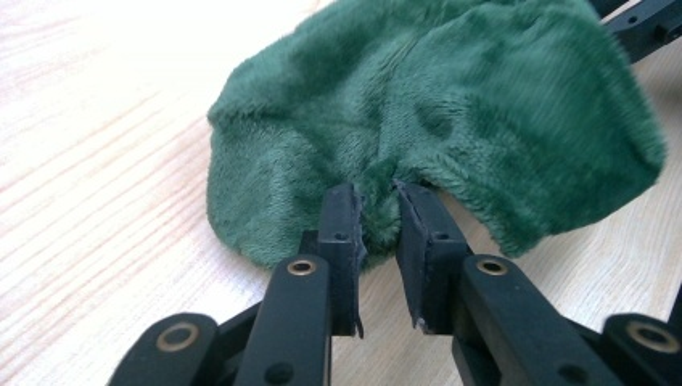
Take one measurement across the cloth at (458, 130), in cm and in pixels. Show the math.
True size ~ 15.3 cm
Edge pixels: (213, 134), (658, 127)
Apparent size = sqrt((658 - 213)**2 + (134 - 127)**2) = 445 px
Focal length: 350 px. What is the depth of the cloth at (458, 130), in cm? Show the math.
Distance = focal length * true size / apparent size = 350 * 15.3 / 445 = 12.0 cm
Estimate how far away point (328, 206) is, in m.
0.091
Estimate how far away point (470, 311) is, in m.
0.068
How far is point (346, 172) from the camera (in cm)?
11.3
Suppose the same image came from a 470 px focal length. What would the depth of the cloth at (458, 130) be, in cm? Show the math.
Distance = focal length * true size / apparent size = 470 * 15.3 / 445 = 16.2 cm
